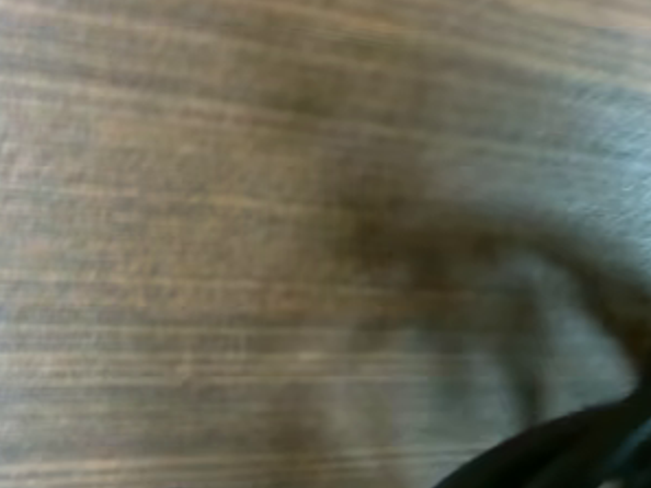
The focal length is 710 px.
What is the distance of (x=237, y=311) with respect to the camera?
0.427ft

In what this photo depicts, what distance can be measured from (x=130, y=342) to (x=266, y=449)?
34 mm

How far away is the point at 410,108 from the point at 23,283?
0.072m

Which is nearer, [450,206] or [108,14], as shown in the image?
[108,14]

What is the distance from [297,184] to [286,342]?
30 millimetres

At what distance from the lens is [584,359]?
154 millimetres

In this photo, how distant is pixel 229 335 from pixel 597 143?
0.082m

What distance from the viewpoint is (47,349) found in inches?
4.85

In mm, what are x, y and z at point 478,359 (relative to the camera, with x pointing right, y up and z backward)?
(32, -24, -146)

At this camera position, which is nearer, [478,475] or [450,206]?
[478,475]

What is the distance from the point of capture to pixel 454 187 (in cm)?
13.6

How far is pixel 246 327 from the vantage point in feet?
0.431

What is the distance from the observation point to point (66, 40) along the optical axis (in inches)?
4.48

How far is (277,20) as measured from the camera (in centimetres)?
12.0

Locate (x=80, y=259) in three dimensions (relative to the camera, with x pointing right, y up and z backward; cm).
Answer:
(-4.0, -0.3, -12.1)

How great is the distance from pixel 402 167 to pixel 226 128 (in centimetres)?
3.2

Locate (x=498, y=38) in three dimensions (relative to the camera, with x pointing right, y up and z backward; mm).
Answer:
(32, 38, -131)

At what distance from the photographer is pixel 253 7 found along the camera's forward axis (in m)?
0.119

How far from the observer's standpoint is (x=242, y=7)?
0.119m

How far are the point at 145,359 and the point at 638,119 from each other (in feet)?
0.354
